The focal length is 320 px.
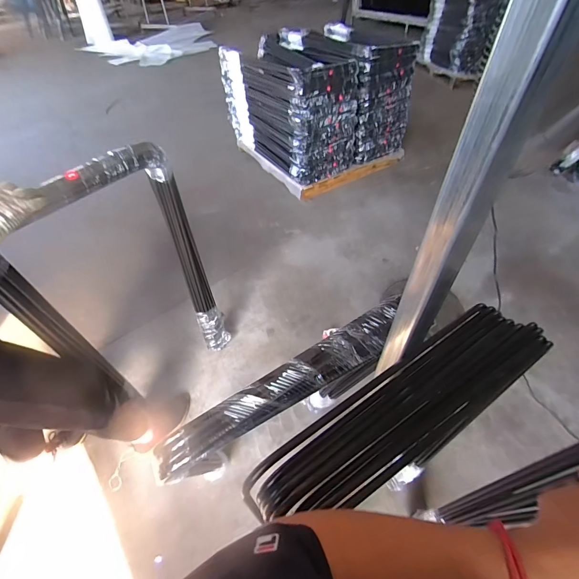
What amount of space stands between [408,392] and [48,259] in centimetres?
178.6

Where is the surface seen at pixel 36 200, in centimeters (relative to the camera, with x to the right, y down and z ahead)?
(-49.7, -17.5, 63.8)

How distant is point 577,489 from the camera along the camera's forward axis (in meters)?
0.268

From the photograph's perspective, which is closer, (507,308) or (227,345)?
(227,345)

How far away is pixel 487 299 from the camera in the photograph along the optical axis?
1.891m

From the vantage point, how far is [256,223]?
7.311 ft

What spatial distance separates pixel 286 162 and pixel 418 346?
209.7 cm

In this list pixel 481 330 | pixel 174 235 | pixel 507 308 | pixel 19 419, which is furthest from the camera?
pixel 507 308

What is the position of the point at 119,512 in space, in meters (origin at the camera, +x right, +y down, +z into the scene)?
(-0.589, 0.775, 1.127)

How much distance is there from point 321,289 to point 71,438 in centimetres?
128.0

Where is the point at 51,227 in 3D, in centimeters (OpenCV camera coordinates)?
(-117.0, -30.3, 159.3)

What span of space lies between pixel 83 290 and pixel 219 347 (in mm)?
779

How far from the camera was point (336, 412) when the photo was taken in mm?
399

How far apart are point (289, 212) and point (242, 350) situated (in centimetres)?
104.9

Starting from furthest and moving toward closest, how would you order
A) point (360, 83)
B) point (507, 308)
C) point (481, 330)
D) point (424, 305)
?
point (360, 83) → point (507, 308) → point (481, 330) → point (424, 305)

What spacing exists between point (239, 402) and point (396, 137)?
2.664 m

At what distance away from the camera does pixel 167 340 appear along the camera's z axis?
5.126 ft

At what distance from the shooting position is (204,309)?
1315mm

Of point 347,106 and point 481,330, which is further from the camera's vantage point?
point 347,106

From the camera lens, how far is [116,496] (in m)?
1.149

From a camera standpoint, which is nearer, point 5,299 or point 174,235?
point 5,299

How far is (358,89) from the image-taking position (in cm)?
206.9

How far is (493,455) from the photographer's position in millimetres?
1207
